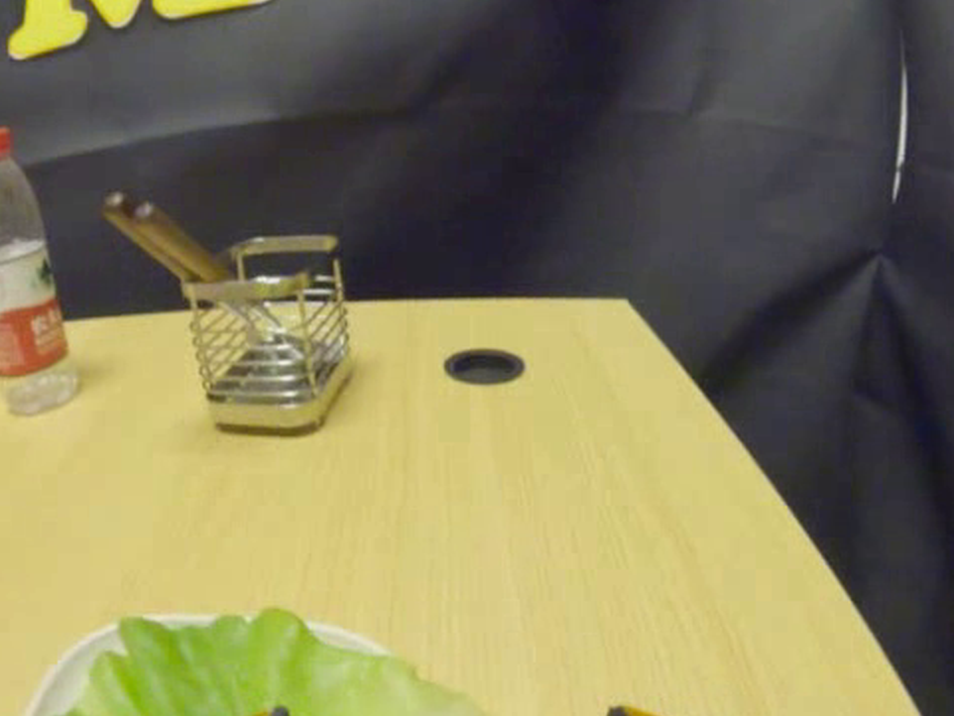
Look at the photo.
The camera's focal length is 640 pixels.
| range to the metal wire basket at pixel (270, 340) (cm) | 37 |
